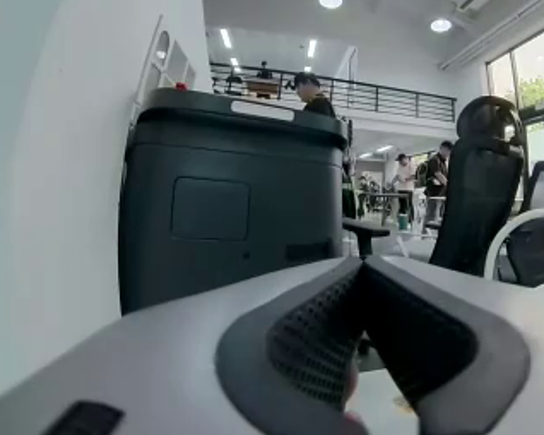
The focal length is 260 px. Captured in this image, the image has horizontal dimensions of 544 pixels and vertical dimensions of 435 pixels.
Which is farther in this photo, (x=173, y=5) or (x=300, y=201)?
(x=173, y=5)

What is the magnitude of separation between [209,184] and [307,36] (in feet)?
20.993

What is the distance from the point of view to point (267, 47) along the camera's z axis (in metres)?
5.643

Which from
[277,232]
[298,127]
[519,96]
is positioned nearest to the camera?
[298,127]

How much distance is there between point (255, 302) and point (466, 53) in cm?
780.0

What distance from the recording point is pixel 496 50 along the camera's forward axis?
3852 mm

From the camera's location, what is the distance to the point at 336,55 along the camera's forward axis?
567.9cm

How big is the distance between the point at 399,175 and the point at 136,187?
231.42 inches

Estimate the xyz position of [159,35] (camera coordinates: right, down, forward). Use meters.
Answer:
(-0.892, -1.193, 1.587)

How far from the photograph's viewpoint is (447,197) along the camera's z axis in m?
0.602

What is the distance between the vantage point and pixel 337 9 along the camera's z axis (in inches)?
190.58

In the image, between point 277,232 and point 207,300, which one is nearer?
point 207,300

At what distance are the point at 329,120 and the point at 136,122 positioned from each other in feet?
1.435

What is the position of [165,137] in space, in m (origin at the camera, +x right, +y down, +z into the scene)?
(-0.227, -0.151, 0.536)

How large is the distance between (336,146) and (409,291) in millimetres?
614

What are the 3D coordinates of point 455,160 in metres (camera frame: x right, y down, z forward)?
(0.470, -0.126, 0.548)

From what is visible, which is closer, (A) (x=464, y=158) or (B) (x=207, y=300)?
(B) (x=207, y=300)

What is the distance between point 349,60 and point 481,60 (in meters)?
3.797

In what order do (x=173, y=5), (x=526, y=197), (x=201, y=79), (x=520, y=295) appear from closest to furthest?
(x=520, y=295) → (x=526, y=197) → (x=173, y=5) → (x=201, y=79)

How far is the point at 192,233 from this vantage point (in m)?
0.564

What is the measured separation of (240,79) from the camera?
5.776m

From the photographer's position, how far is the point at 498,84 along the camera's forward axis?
4203 millimetres

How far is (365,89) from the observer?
19.206 ft
